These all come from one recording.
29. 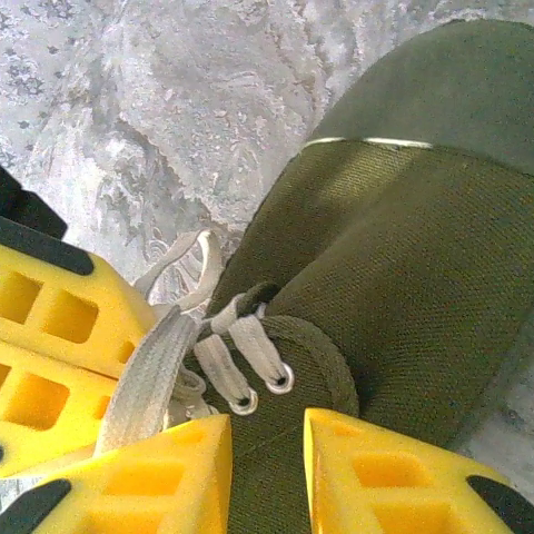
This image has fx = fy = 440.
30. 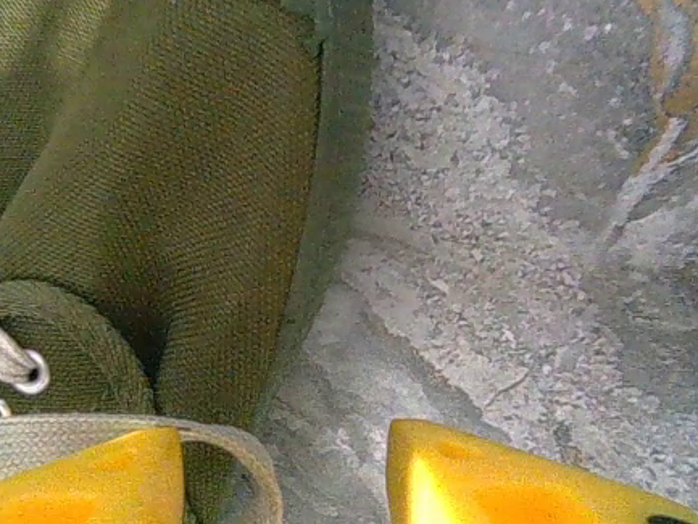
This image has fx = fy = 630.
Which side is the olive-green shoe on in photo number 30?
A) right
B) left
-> B)
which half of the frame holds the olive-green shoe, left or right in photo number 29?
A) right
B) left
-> A)
